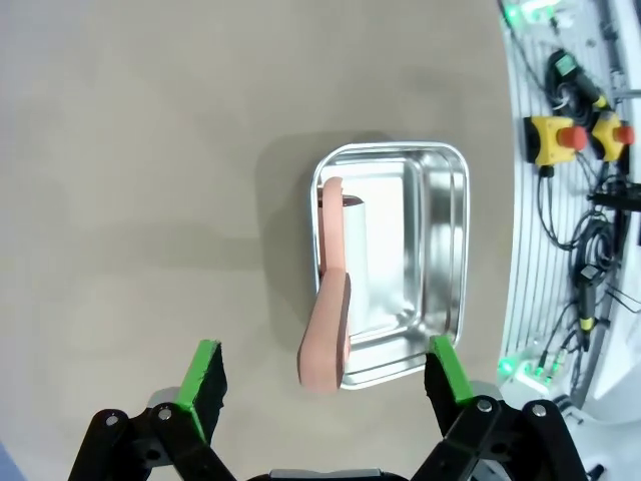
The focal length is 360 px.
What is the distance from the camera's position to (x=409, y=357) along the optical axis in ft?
1.00

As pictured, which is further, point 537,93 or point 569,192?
point 569,192

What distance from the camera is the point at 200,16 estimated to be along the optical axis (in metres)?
0.23

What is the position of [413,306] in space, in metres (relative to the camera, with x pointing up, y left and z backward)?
(-0.058, -0.090, -0.340)

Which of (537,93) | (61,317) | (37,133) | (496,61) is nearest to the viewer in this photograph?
(37,133)

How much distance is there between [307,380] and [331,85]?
22.7 cm

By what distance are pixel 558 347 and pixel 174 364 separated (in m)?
0.72

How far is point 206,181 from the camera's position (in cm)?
26.4

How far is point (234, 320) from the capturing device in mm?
294

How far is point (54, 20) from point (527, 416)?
0.38 meters

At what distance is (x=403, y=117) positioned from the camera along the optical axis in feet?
0.98

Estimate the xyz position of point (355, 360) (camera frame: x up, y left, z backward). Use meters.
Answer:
(-0.100, -0.031, -0.307)

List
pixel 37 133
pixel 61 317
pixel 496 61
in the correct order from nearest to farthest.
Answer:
pixel 37 133 < pixel 61 317 < pixel 496 61

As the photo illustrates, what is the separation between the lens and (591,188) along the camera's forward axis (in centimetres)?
61.8

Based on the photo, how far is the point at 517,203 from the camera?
21.87 inches

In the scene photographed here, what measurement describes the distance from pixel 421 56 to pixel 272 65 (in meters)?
0.14

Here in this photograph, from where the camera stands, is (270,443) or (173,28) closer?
(173,28)

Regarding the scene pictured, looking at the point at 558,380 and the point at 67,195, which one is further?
the point at 558,380

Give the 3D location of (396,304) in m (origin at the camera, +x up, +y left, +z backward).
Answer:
(-0.055, -0.072, -0.336)

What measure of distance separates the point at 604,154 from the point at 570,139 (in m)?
0.24

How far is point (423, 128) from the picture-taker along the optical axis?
30.7 centimetres

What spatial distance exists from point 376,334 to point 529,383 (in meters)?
0.47

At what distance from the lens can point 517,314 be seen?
612 millimetres
